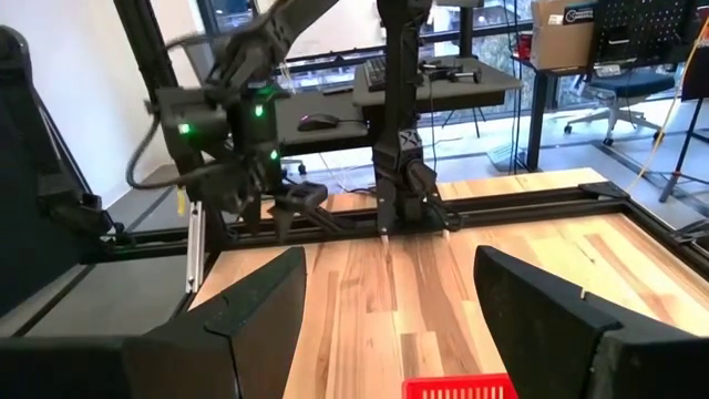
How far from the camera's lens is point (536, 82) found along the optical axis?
7.615 feet

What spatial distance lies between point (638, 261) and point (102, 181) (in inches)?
135.03

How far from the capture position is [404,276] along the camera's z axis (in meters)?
0.550

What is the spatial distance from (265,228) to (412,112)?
1.157ft

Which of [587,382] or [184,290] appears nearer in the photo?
[587,382]

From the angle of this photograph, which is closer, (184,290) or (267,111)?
(267,111)

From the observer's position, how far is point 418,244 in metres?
0.617

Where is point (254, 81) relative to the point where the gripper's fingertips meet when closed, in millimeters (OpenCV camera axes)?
(-134, -153, 302)

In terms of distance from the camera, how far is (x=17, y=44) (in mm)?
541

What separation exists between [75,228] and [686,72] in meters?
3.600

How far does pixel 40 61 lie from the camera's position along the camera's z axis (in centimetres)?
234.7

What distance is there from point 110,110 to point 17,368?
142.50 inches

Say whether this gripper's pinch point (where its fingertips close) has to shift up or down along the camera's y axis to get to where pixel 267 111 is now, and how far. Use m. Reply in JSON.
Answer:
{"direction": "up", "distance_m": 0.125}

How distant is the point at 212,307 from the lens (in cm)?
6.7

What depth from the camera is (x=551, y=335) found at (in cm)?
7.0

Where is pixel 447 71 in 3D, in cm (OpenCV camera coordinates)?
(25.2, -37.6, 105.7)

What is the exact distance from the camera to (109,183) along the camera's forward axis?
292.7 cm

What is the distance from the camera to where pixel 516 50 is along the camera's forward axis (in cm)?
248.4

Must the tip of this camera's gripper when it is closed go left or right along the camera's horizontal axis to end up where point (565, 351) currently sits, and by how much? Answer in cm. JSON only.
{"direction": "right", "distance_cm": 2.7}

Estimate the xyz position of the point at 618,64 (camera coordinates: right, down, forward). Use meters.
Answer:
(1.385, -0.722, 1.915)

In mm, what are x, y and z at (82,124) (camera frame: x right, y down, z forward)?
(-2098, -558, 2670)

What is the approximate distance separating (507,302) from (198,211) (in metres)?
0.619

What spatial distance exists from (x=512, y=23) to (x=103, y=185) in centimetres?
368.7

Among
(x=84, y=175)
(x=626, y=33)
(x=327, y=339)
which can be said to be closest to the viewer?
(x=327, y=339)

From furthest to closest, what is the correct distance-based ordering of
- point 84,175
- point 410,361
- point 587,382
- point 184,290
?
1. point 84,175
2. point 184,290
3. point 410,361
4. point 587,382

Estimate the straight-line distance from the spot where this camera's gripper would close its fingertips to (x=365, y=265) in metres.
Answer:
0.485
